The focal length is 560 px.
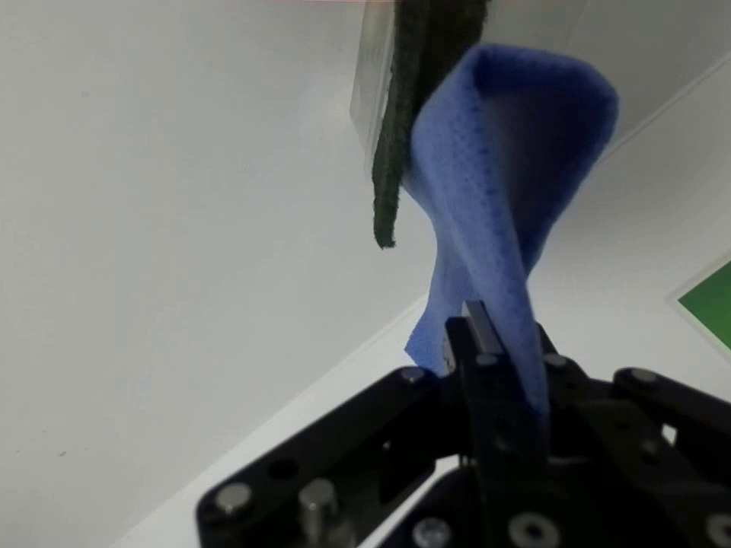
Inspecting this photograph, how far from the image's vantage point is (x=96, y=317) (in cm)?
36.5

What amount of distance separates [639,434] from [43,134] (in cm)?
27.4

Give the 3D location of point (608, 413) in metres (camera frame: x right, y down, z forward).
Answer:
(0.046, 0.026, 0.102)

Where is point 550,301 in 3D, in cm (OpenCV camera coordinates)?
(17.5, 2.6, 51.9)

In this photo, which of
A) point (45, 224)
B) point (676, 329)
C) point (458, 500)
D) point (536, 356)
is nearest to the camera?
point (458, 500)

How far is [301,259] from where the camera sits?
423 mm

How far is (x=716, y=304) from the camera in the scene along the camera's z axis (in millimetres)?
456

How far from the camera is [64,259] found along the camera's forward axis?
321 millimetres

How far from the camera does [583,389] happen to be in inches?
4.69

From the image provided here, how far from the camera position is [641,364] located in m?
0.467

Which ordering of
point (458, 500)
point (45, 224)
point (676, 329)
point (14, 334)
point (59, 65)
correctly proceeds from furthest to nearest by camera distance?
point (676, 329) → point (14, 334) → point (45, 224) → point (59, 65) → point (458, 500)

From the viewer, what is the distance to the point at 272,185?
354 mm

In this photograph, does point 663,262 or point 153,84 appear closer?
point 153,84

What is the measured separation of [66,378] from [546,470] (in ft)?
1.267

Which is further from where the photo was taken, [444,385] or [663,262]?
[663,262]

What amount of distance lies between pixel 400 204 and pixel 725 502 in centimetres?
36.6

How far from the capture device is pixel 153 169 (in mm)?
306

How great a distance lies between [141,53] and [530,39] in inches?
9.41

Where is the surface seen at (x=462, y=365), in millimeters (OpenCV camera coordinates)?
(23, 22, 132)

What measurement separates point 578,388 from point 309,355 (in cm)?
43.3

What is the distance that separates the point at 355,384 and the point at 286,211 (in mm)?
254

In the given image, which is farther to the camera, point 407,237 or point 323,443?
point 407,237

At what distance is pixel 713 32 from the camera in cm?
47.4
